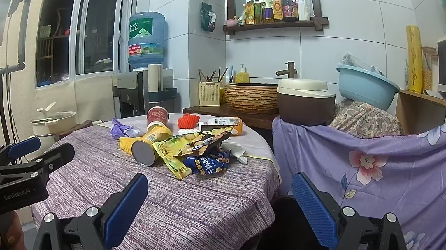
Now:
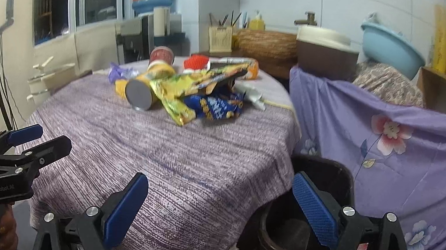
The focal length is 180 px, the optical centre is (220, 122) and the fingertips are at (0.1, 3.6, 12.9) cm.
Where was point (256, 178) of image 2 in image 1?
[240, 217]
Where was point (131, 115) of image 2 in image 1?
[137, 169]
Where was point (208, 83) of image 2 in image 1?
[200, 145]
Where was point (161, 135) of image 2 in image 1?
[165, 187]
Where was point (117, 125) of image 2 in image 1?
[127, 178]
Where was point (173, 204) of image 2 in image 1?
[180, 236]
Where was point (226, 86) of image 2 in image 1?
[215, 147]
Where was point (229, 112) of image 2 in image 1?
[218, 168]
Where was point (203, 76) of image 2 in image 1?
[196, 138]
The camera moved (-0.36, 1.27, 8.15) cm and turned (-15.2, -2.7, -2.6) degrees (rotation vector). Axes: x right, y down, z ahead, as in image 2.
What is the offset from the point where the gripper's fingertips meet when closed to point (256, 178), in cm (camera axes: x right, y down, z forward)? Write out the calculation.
In image 1: (240, 217)
Lens distortion: too large to triangulate
Depth by eye ≈ 21.7 cm
Right of the camera ≈ 4.6 cm
Down from the camera ≈ 7.1 cm
Offset = (right, down, depth) − fingertips = (4.6, 7.1, 21.7) − (0.1, 3.6, 12.9) = (4.5, 3.5, 8.8) cm
Between the fingers? no
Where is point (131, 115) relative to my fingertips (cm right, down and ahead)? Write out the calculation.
In image 1: (137, 169)
Lens distortion: too large to triangulate
Depth by eye ≈ 31.4 cm
Right of the camera ≈ -17.1 cm
Down from the camera ≈ -1.5 cm
Offset = (right, down, depth) − fingertips = (-17.1, -1.5, 31.4) − (0.1, 3.6, 12.9) = (-17.2, -5.1, 18.5) cm
Between the fingers? no
